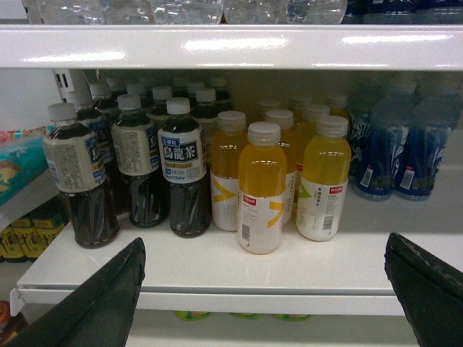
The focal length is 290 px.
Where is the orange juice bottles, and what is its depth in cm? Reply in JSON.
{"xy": [262, 189], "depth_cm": 36.6}
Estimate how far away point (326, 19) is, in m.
0.290
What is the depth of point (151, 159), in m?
0.425
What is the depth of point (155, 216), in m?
0.468
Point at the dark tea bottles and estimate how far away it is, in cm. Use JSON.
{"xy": [184, 176], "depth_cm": 39.7}
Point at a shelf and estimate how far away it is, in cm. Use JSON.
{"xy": [231, 45], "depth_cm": 22.2}
